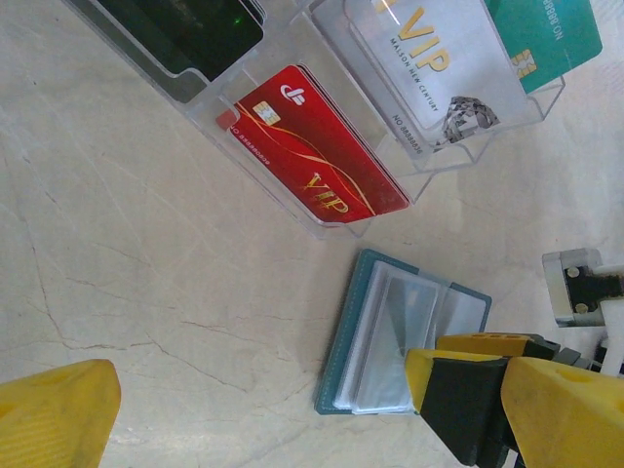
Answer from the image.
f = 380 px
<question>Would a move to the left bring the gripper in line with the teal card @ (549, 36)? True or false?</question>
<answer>False</answer>
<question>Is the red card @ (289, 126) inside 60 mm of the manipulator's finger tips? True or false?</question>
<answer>False</answer>
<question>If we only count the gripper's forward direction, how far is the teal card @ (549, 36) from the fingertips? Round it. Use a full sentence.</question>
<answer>Along where the gripper points, the separation between its tips and the teal card @ (549, 36) is 11 cm.</answer>
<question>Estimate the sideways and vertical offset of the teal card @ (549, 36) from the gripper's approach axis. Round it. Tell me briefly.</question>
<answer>Go 10 cm right and 8 cm up.</answer>
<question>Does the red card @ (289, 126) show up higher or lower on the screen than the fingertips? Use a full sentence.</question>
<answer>The red card @ (289, 126) is higher in the 2D image.</answer>
